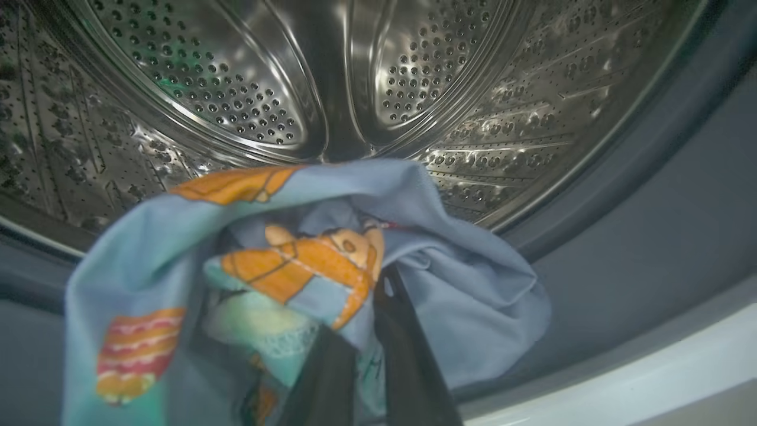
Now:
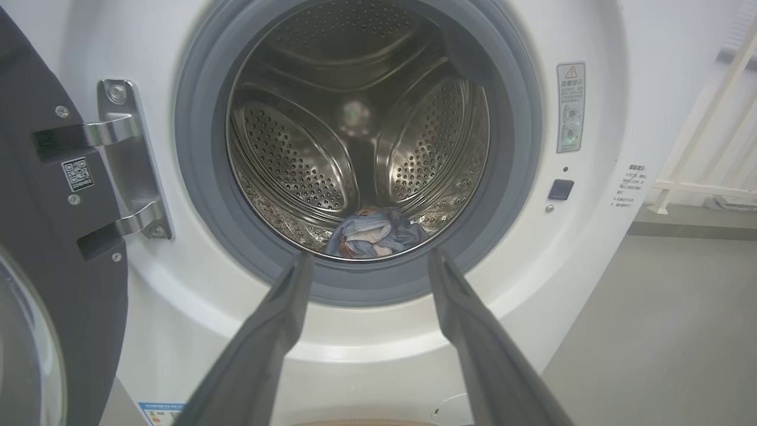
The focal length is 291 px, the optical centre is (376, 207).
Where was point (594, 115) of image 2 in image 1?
out of view
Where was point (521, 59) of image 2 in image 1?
out of view
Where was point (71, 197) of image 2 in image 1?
out of view
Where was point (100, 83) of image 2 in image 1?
out of view
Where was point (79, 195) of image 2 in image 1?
out of view
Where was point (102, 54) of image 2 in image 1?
out of view
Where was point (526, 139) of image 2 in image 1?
out of view
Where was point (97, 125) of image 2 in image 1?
out of view
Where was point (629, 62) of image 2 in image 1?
out of view
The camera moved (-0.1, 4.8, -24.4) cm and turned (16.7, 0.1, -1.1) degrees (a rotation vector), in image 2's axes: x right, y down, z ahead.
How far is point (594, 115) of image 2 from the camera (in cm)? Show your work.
In image 1: out of view, so can't triangulate
Estimated depth ≈ 25.9 cm
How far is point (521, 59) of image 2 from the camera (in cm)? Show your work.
In image 1: out of view, so can't triangulate
Estimated depth ≈ 23.0 cm
